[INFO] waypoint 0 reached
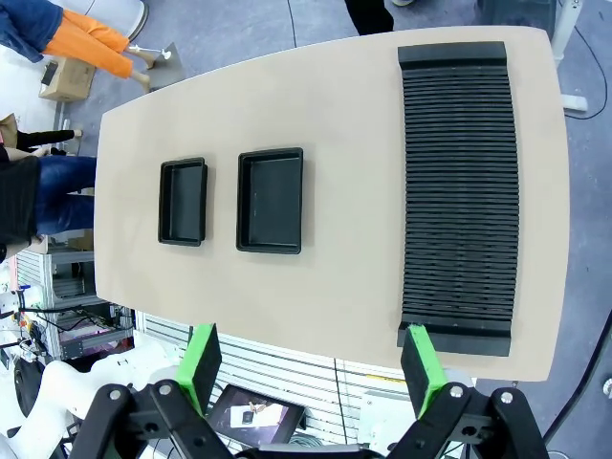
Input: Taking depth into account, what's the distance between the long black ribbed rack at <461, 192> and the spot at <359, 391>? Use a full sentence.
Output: distance from the long black ribbed rack at <461, 192> to the spot at <359, 391> is roughly 49.6 cm
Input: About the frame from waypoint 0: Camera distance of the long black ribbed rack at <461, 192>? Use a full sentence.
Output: The scene depth at the long black ribbed rack at <461, 192> is 47.9 cm.
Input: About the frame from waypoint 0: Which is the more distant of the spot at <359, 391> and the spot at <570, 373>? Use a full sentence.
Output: Out of the spot at <359, 391> and the spot at <570, 373>, the one further from the camera is the spot at <570, 373>.
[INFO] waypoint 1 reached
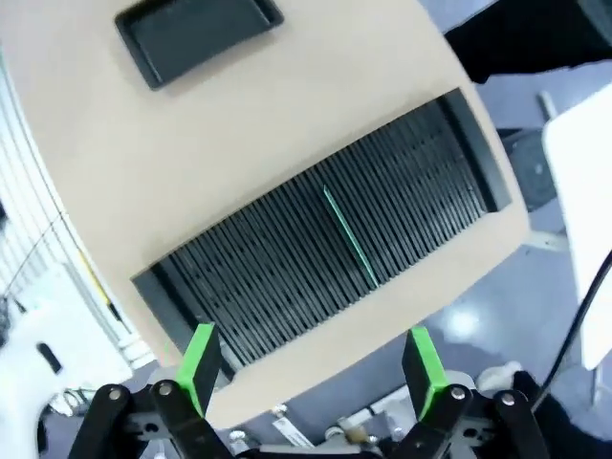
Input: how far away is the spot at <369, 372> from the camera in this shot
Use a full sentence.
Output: Along the camera's viewing axis, the spot at <369, 372> is 146.4 cm out.
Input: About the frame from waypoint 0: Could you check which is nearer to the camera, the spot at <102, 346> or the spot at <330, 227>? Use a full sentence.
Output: Of the spot at <102, 346> and the spot at <330, 227>, the camera is closer to the spot at <330, 227>.
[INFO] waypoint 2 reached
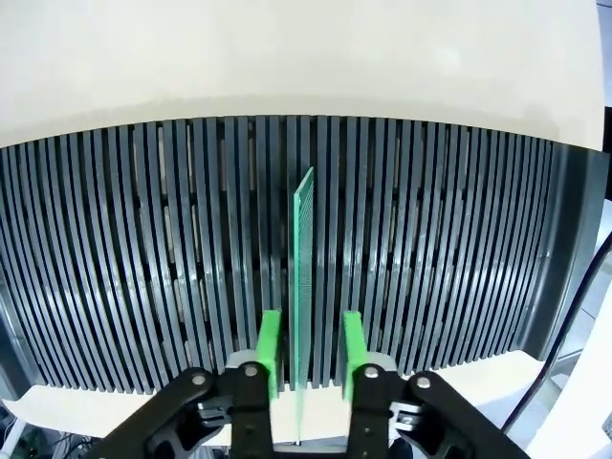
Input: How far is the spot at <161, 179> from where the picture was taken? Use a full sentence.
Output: The scene depth at the spot at <161, 179> is 16.8 cm.
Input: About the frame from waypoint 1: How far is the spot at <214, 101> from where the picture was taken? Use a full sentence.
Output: The spot at <214, 101> has a depth from the camera of 39.7 cm.
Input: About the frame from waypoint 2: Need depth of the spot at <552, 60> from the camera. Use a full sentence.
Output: From the lens, the spot at <552, 60> is about 19.4 cm away.
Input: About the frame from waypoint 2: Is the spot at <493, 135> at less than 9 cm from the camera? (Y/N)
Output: N
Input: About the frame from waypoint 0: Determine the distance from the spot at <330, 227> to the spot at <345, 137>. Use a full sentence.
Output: Taking depth into account, the spot at <330, 227> and the spot at <345, 137> are 16.3 cm apart.
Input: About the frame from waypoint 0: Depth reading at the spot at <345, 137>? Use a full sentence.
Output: From the lens, the spot at <345, 137> is about 58.0 cm away.
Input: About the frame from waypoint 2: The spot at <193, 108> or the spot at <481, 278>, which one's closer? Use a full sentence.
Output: Looking at the spot at <481, 278> and the spot at <193, 108>, the camera sits closer to the spot at <193, 108>.
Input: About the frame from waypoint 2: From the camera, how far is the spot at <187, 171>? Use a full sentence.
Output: Judging by eye, the spot at <187, 171> is 16.6 cm from the camera.
